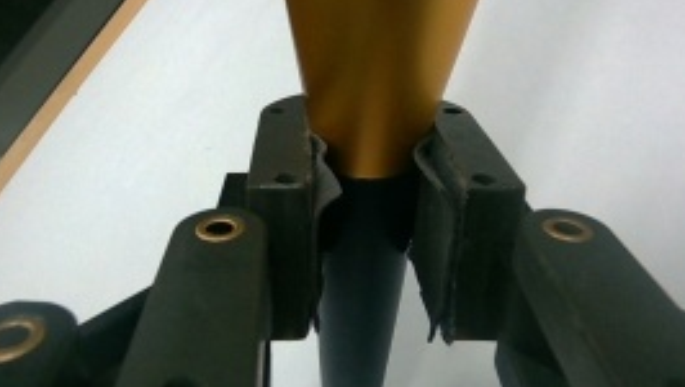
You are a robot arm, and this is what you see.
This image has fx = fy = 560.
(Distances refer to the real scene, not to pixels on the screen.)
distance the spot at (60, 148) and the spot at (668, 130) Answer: Somewhere around 0.330 m.
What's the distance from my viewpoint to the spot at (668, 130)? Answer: Depth: 0.151 m.
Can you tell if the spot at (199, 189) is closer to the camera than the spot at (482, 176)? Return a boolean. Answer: False
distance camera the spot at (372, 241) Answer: Somewhere near 0.098 m.
